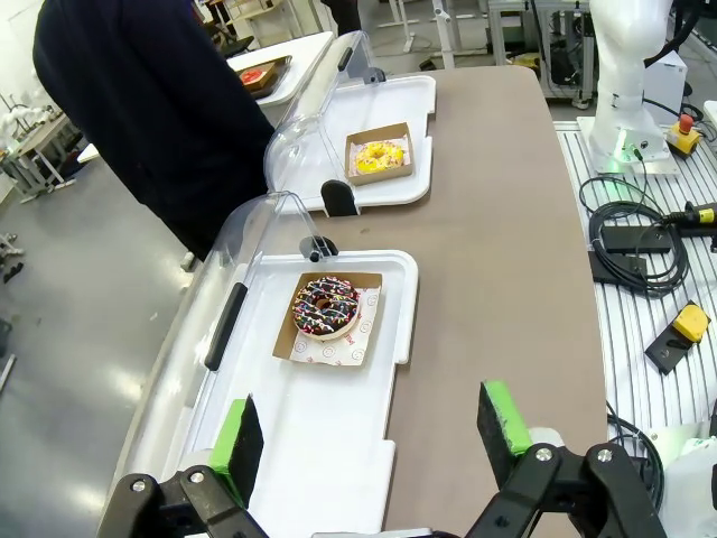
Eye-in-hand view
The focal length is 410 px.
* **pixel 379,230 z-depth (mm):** 670
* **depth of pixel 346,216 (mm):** 711
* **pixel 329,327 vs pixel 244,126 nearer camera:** pixel 329,327
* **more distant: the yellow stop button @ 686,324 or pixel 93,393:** pixel 93,393
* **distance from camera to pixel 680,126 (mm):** 727
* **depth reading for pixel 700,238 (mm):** 628
